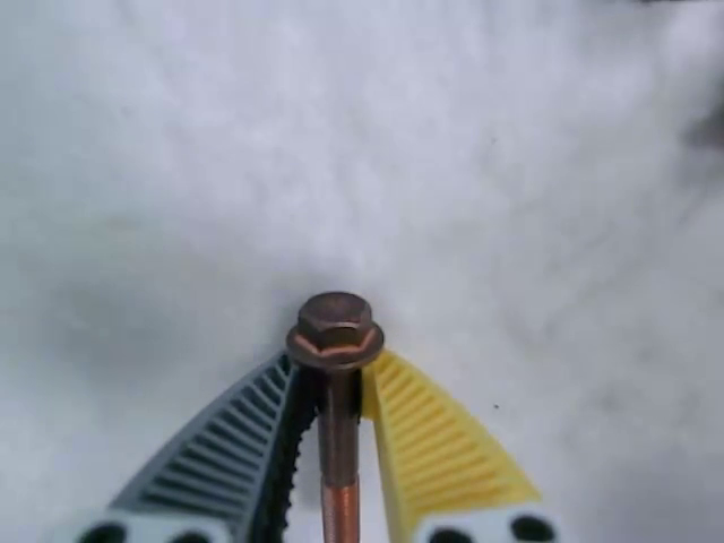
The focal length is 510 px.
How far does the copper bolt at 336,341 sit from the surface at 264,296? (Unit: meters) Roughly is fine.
0.03
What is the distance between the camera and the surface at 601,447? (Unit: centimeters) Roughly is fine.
14
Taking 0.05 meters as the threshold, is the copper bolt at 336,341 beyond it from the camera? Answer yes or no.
Yes.
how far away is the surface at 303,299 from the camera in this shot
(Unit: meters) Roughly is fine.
0.13
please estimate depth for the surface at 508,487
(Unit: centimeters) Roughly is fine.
8
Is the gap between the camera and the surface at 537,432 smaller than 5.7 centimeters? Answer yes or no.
No.
